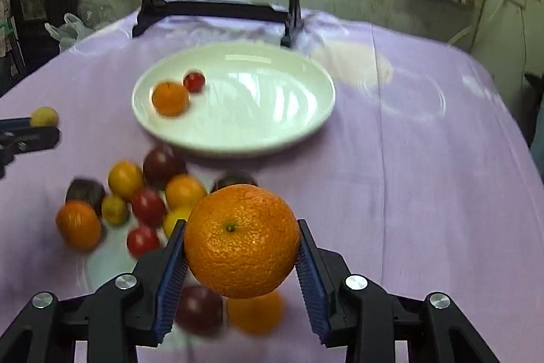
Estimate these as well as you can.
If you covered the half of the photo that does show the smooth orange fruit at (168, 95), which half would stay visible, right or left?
Right
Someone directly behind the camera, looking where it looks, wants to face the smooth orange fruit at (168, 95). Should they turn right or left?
Left
